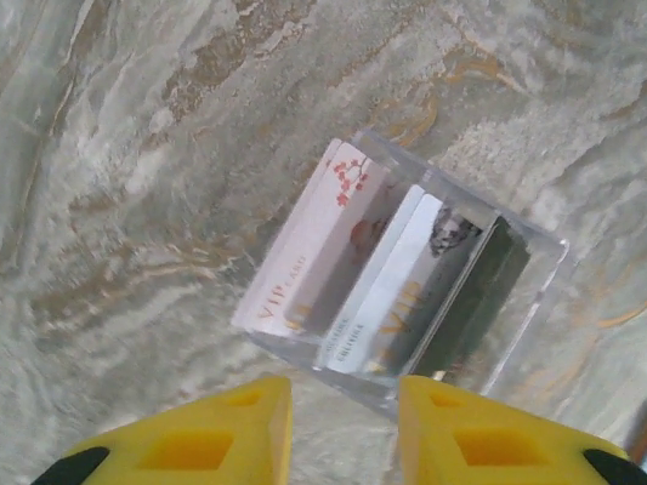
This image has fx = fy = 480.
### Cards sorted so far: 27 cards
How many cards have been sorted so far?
So far, 27 cards have been sorted.

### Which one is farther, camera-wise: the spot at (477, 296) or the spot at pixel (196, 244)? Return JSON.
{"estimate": "spot at pixel (196, 244)"}

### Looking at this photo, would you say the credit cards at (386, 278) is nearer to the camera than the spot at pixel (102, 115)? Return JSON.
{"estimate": true}

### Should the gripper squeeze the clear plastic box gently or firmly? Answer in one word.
Gently

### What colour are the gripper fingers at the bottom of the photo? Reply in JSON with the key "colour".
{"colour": "yellow"}

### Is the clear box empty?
No, it holds cards.

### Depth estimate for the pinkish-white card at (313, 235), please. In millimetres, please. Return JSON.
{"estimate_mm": 199}

